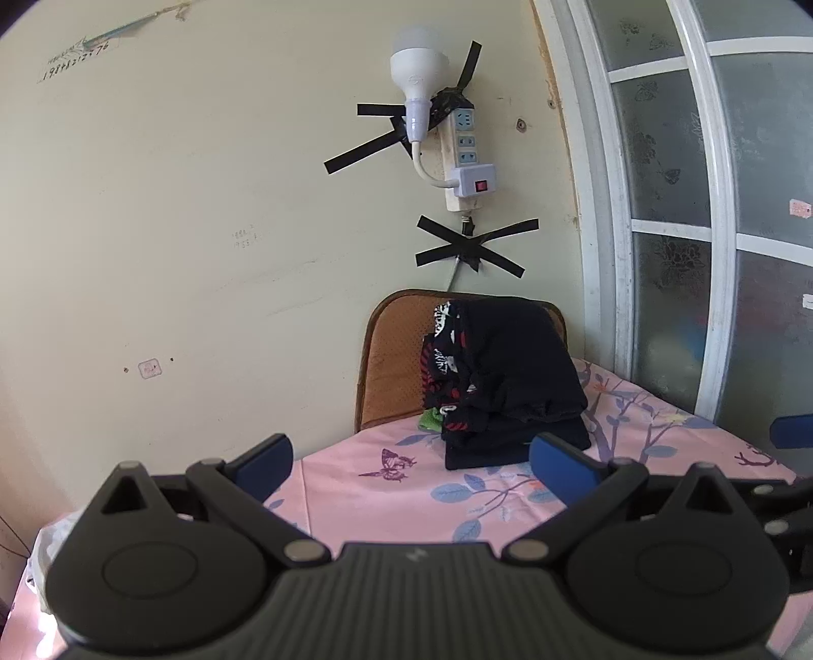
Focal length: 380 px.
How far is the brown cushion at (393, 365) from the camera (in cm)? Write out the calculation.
Real span ~ 24.7 cm
Endpoints: (358, 430), (436, 291)
Span in the image = sqrt((436 - 358)**2 + (430 - 291)**2) = 159 px
Depth = focal length * real span / span in the image = 380 * 24.7 / 159 = 59.0 cm
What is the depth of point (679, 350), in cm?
54.8
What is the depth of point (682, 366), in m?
0.546
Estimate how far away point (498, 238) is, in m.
0.584
